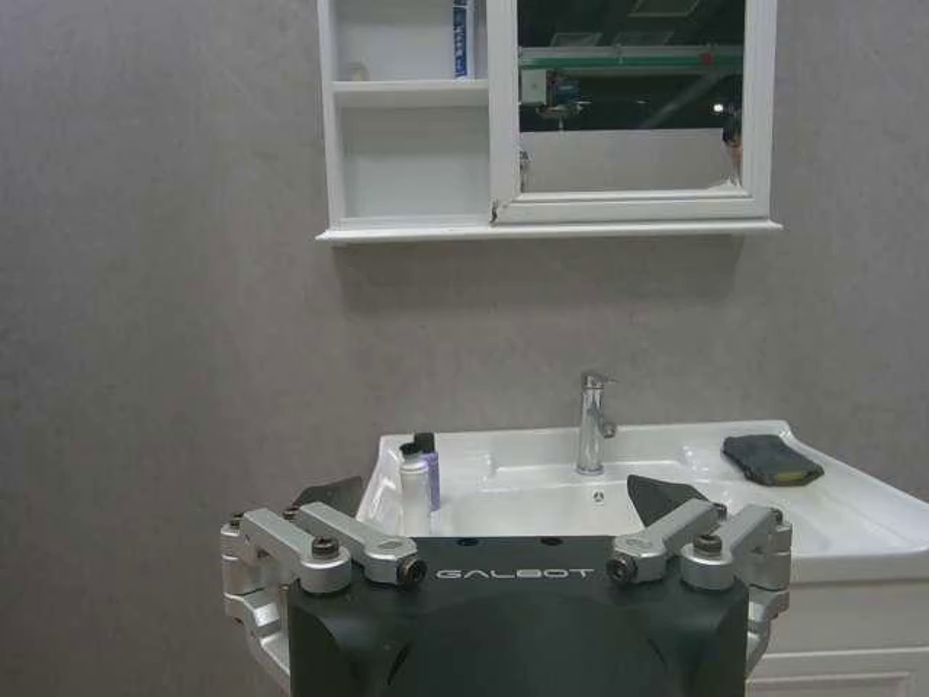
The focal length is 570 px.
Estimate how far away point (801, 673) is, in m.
0.674
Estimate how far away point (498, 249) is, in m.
1.045
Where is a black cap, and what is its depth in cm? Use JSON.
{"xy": [430, 436], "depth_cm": 88.5}
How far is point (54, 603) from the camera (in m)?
1.129
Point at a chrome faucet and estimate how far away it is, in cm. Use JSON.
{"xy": [598, 427], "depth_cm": 100.1}
